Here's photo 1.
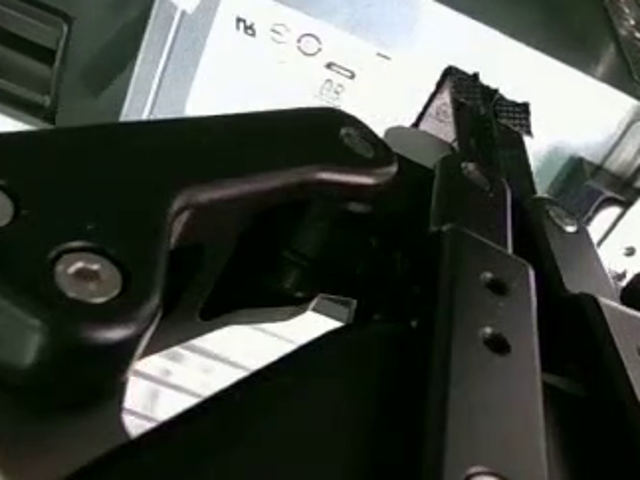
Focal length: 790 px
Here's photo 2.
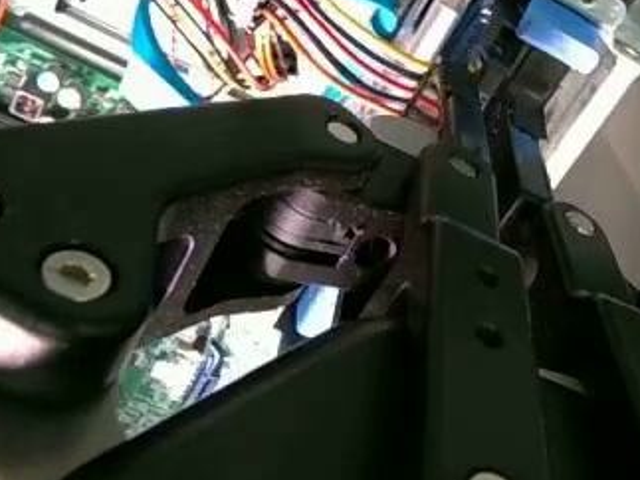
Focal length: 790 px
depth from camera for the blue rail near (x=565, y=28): The distance between the lens and the blue rail near (x=565, y=28) is 15.3 cm.
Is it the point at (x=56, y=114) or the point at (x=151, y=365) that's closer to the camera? Of the point at (x=56, y=114) and the point at (x=151, y=365), the shallower in depth is the point at (x=56, y=114).
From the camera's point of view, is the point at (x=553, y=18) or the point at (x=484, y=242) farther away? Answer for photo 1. Between the point at (x=484, y=242) and the point at (x=553, y=18), the greater distance from the camera belongs to the point at (x=553, y=18).
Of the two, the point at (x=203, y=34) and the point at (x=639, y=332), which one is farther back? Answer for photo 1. From the camera's viewpoint, the farther of the point at (x=203, y=34) and the point at (x=639, y=332) is the point at (x=203, y=34).
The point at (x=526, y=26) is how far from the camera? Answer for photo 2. Seen from the camera, the point at (x=526, y=26) lies at a depth of 15.5 cm.
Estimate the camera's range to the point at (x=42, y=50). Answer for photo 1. In camera coordinates, the point at (x=42, y=50) has a depth of 22.6 cm.
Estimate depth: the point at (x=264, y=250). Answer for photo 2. The image puts the point at (x=264, y=250) at a depth of 11.2 cm.
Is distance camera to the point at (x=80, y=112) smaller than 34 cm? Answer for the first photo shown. yes
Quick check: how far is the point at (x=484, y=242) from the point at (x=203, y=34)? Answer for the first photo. The real-world distance between the point at (x=484, y=242) and the point at (x=203, y=34) is approximately 13.5 cm.
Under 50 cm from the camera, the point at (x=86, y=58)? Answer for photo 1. yes
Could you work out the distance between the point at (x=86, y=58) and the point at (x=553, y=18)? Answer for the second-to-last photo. Straight-line distance, the point at (x=86, y=58) to the point at (x=553, y=18): 16.6 cm.
